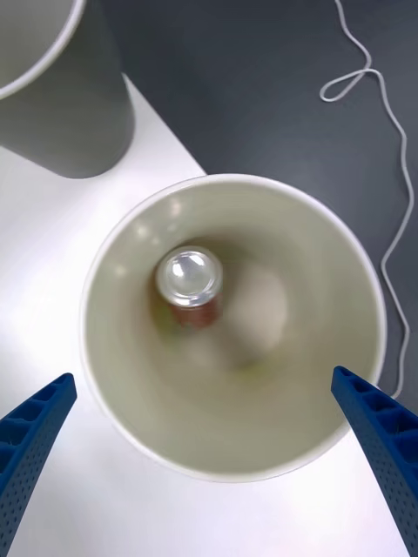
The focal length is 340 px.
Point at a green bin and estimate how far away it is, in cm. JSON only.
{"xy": [112, 365], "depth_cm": 27.0}
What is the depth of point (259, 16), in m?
0.535
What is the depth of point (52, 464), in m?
0.472
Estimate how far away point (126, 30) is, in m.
0.530
